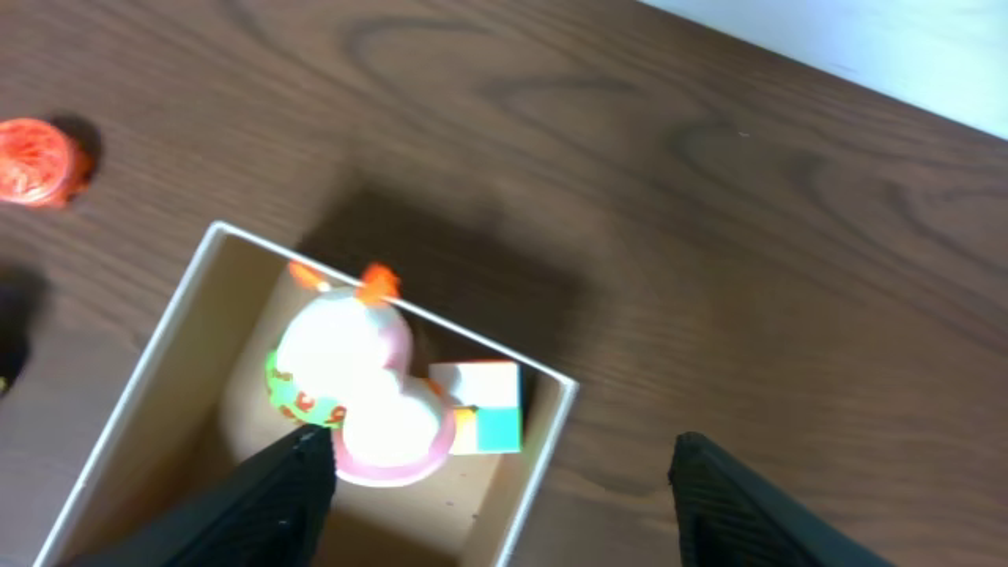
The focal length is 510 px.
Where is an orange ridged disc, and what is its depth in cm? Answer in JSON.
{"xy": [43, 163], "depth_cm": 30.6}
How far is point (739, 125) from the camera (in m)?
0.369
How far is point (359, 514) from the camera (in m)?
0.320
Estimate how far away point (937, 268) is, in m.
0.369
